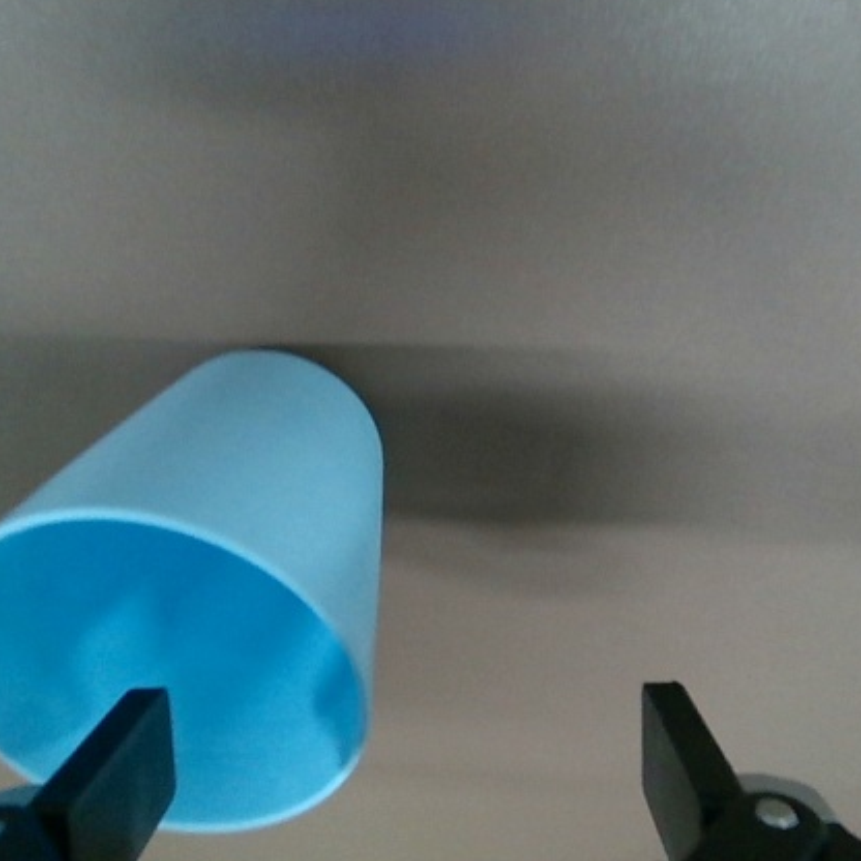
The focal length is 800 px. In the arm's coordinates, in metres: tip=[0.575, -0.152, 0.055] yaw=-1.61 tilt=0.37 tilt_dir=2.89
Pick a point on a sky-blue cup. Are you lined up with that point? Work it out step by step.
Sky-blue cup: at (197, 559)
Spot straight below the gripper: (438, 517)
Gap right in the picture ≈ -0.061 m
Gap up in the picture ≈ -0.001 m
Picture right, in the arm's axes = (cos(yaw), sin(yaw)) = (cos(-1.61), sin(-1.61)) = (-0.039, -0.999)
Picture up, in the arm's axes = (-sin(yaw), cos(yaw)) = (0.999, -0.039)
Move = gap right × picture right + gap up × picture up = -0.061 × (-0.039, -0.999) + (-0.001) × (0.999, -0.039) = (0.001, 0.061) m
Goal = tip + move = (0.575, -0.152) + (0.001, 0.061) = (0.576, -0.091) m
Distance to move = √(0.001² + 0.061²) = 0.061 m
Lined up (within 0.02 m)? 0.061 ≥ 0.02, so no
